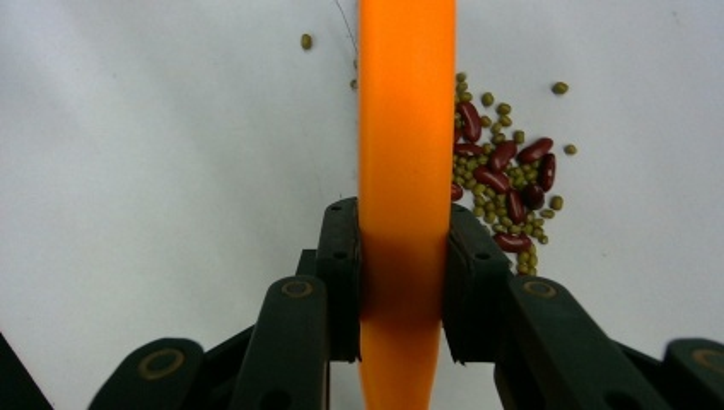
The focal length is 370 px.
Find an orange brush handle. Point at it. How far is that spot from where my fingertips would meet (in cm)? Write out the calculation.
Where the fingertips would meet: pixel (390, 226), depth ~ 11.2 cm
Orange brush handle: pixel (405, 28), depth ~ 7.5 cm
Ahead = object depth - fingertip depth = 7.5 - 11.2 = -3.7 cm
Right of the fingertips ~ 0.0 cm
Down from the fingertips ~ -4.2 cm
Total distance = sqrt(ahead**2 + right**2 + down**2) = sqrt((-3.7)**2 + 0.0**2 + (-4.2)**2) = 5.6 cm
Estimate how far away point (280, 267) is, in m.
0.164
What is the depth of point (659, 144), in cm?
15.1
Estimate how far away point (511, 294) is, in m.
0.068
